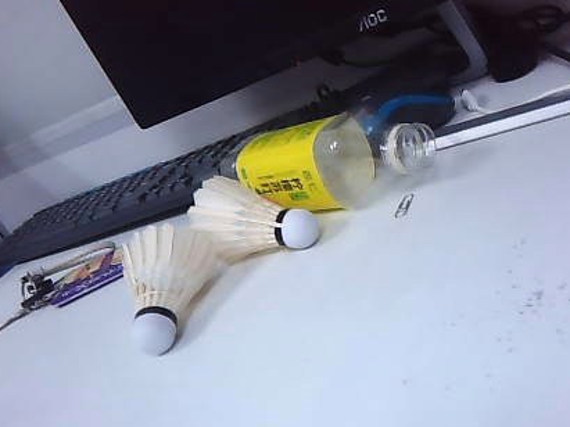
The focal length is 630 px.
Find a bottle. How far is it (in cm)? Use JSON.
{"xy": [315, 167], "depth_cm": 42.2}
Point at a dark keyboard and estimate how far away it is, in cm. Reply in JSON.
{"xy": [158, 192], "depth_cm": 62.4}
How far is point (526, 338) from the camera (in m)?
0.259
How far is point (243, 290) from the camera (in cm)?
41.7
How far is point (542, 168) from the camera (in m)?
0.369
